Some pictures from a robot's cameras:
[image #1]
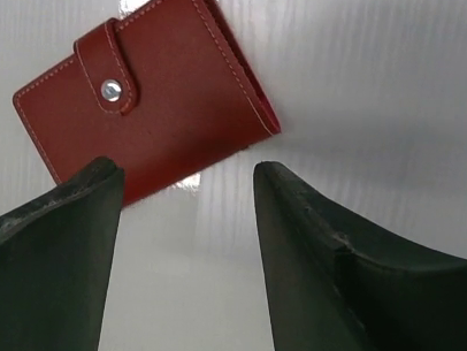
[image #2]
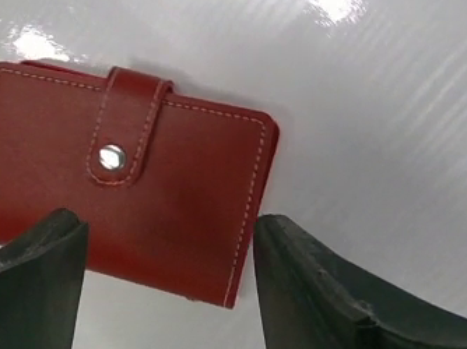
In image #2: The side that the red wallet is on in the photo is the left.
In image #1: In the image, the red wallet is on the left.
